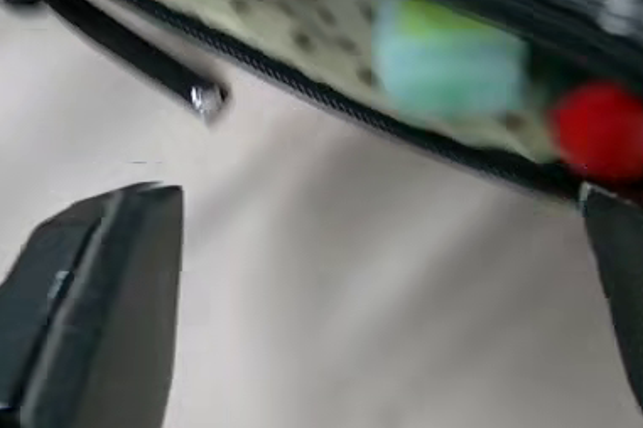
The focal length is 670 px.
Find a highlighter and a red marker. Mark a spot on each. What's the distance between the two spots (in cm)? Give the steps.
Highlighter: pixel (448, 61), depth ≈ 10.5 cm
Red marker: pixel (618, 132), depth ≈ 9.1 cm
Offset in the image plane ≈ 2.3 cm
Depth offset = 10.5 - 9.1 = 1.4 cm
Distance = sqrt(offset in the image plane^2 + depth offset^2) = sqrt(2.3^2 + 1.4^2) = 2.7 cm
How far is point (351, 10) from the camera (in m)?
0.11
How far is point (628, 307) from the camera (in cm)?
8.7
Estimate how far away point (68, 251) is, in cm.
6.8
